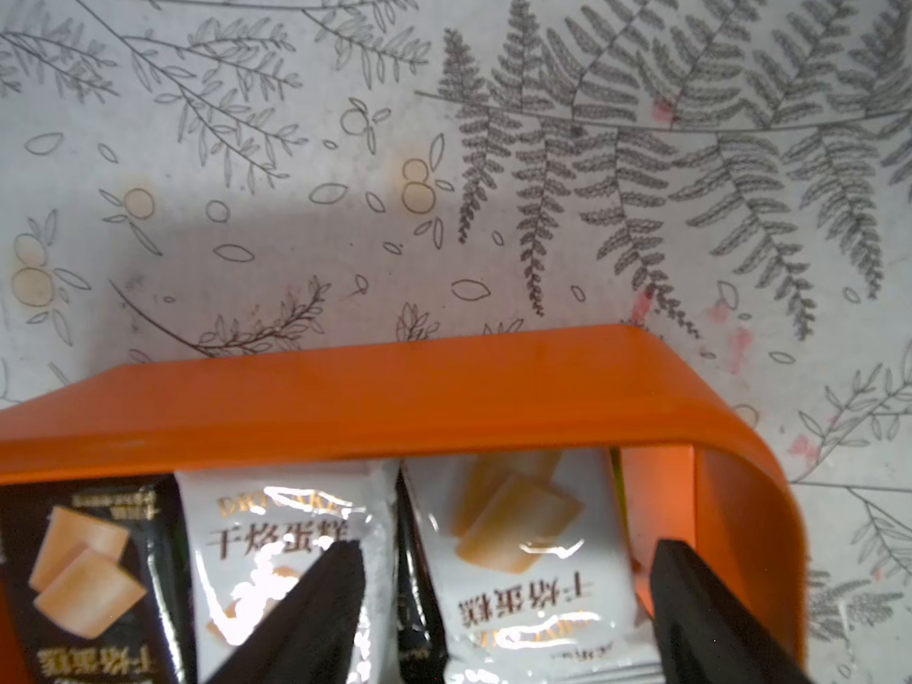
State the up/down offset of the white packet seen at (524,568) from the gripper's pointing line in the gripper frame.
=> Down 10 mm.
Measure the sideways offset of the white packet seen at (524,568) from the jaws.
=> Right 3 mm.
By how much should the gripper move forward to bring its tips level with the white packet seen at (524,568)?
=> ~6 mm.
